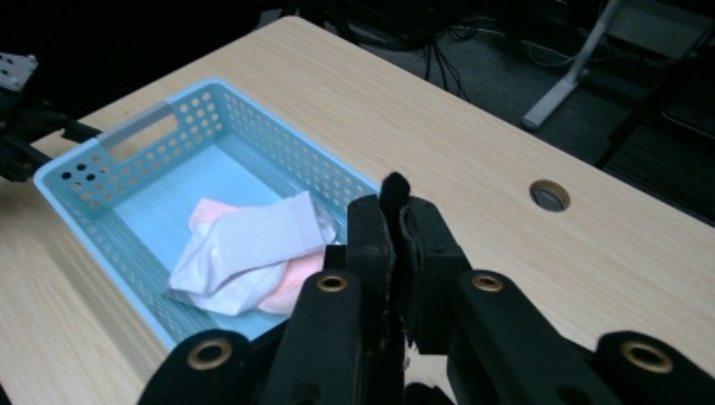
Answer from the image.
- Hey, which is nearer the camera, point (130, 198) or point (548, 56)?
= point (130, 198)
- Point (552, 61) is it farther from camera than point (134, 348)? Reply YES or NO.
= YES
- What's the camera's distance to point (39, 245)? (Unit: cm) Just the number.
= 39.2
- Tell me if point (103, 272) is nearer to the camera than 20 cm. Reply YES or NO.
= NO
